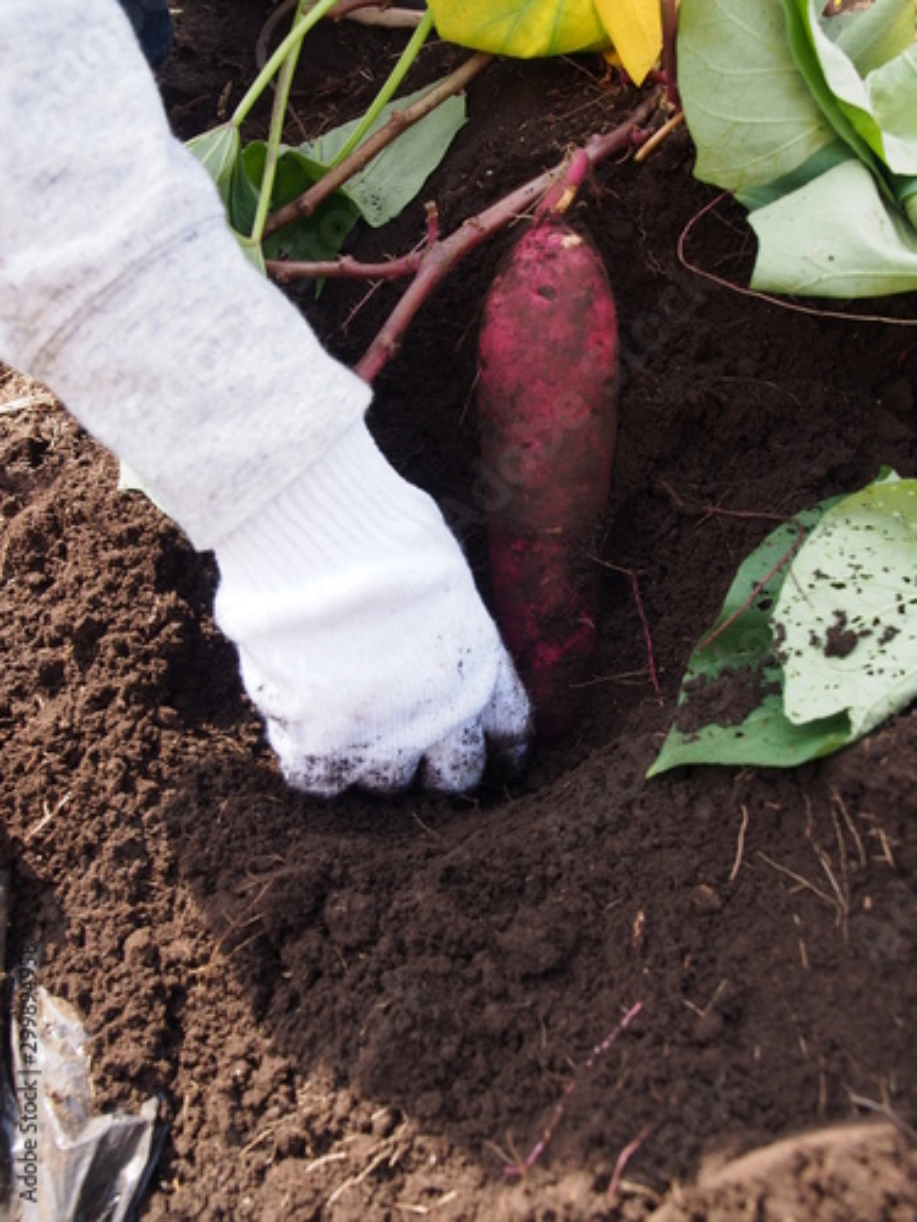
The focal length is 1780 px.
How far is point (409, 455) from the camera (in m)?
0.798
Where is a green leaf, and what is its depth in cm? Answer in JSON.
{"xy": [747, 678], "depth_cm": 63.2}
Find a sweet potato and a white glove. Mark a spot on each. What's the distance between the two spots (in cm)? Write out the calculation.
Sweet potato: pixel (546, 455), depth ≈ 72.9 cm
White glove: pixel (368, 634), depth ≈ 66.4 cm
Difference across the image ≈ 10.0 cm
Depth difference = 72.9 − 66.4 = 6.5 cm
Straight-line distance = √(difference across the image² + depth difference²) = √(10.0² + 6.5²) = 11.9 cm
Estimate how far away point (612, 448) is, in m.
0.741
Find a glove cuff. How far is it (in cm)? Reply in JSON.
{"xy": [328, 519], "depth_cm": 64.0}
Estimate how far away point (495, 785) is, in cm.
73.5
